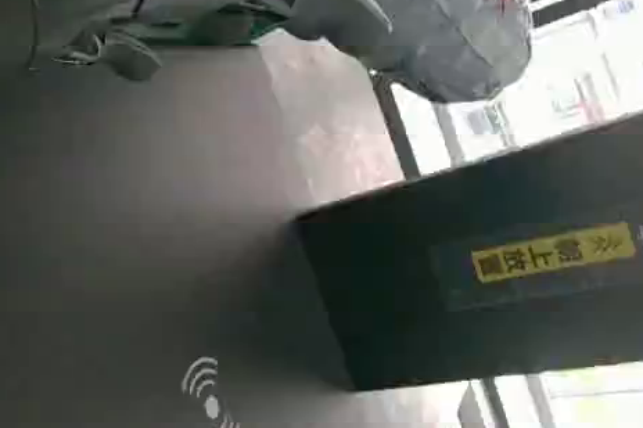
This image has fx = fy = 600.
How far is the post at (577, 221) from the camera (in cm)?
34.7
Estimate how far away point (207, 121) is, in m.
0.42
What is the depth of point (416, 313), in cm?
40.1
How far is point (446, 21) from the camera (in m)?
0.21
